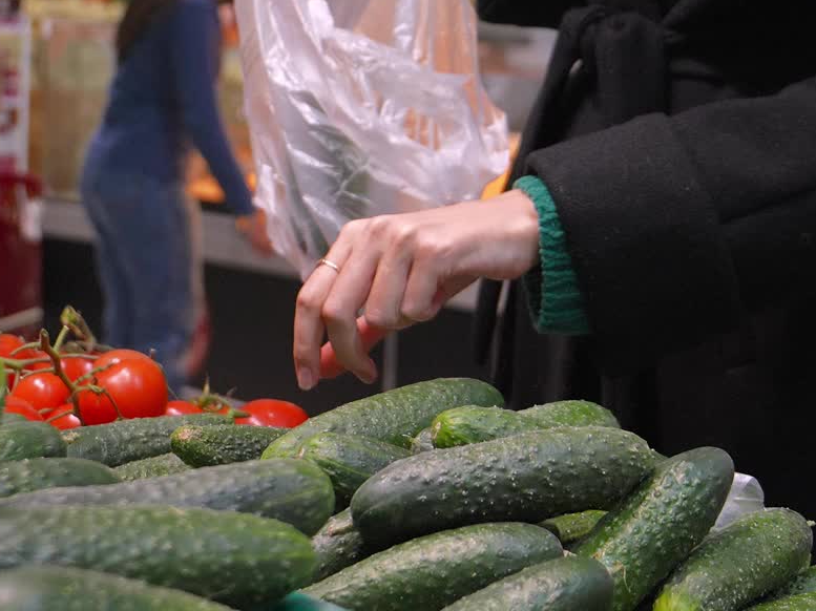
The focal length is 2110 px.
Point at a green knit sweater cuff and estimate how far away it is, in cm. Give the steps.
Position in the image: (552, 271)
Opposite edges: (534, 175), (563, 334)
Size in the image = √((563 − 534)² + (334 − 175)²) = 162 px
True size ≈ 8.3 cm
Depth = focal length × true size ÷ size in the image = 2110 × 8.3 ÷ 162 = 108.1 cm
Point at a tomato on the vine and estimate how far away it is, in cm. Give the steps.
Position in the image: (132, 382)
Opposite edges: (99, 357), (166, 408)
Size in the image = √((166 − 99)² + (408 − 357)²) = 84 px
True size ≈ 4.8 cm
Depth = focal length × true size ÷ size in the image = 2110 × 4.8 ÷ 84 = 120.6 cm
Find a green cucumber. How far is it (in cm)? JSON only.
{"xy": [209, 491], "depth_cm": 93.6}
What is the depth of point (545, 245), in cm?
107.3
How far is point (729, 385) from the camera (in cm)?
118.5
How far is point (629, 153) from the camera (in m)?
1.079
